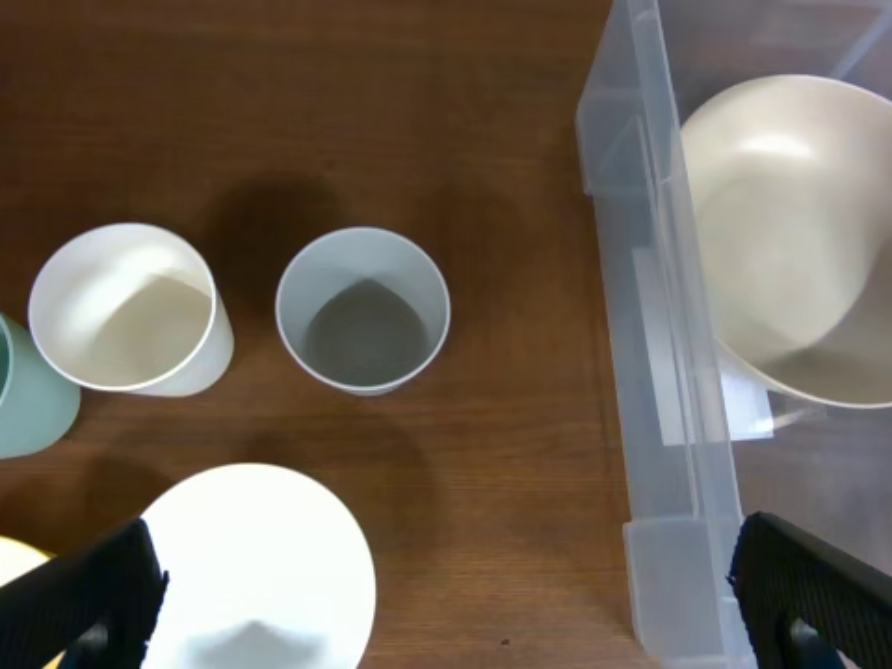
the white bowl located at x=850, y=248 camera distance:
14.8 in
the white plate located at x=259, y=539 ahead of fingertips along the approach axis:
6.3 in
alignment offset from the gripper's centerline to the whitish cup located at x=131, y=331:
Left by 6.9 in, then down by 2.7 in
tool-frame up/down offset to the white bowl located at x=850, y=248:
Down by 1.7 in
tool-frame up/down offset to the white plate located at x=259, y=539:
Down by 6.2 in
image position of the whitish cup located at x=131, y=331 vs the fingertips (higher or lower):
Higher
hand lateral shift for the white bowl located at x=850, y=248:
Right by 9.8 in
